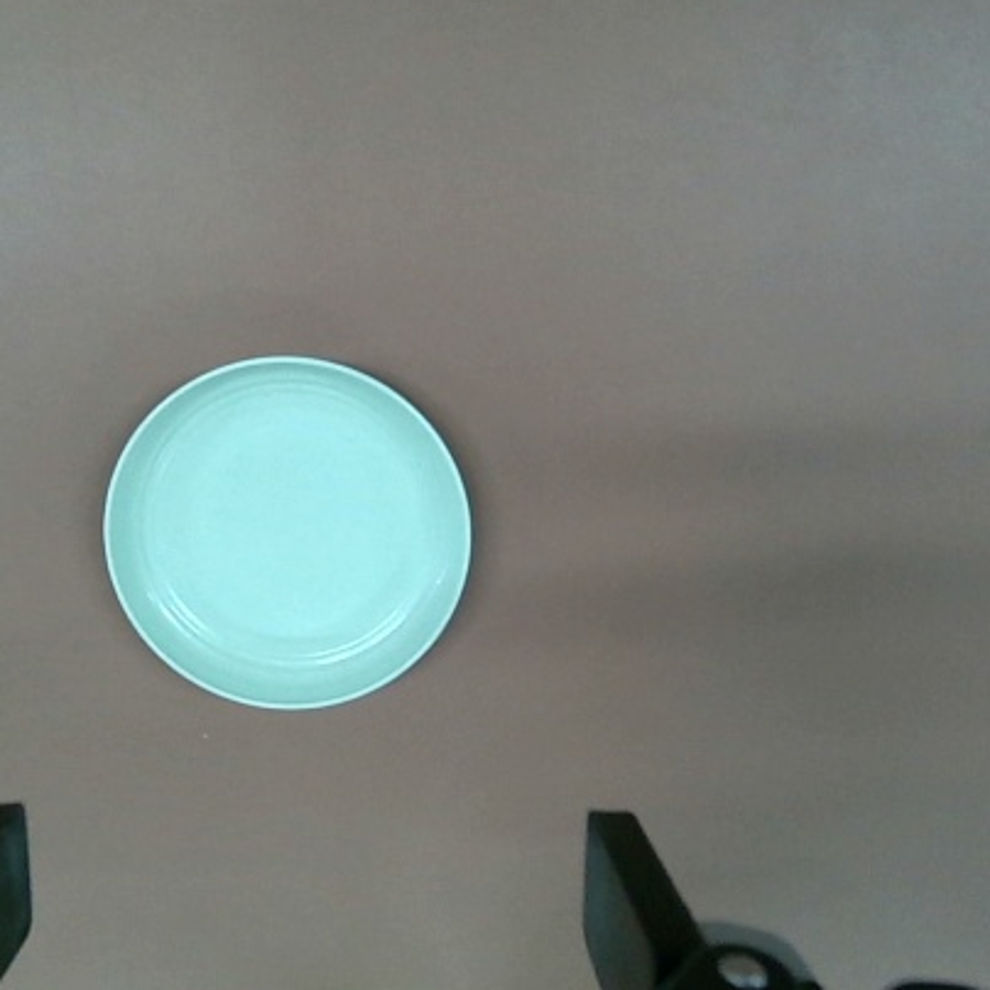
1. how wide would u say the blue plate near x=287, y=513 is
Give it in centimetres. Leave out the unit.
19.8
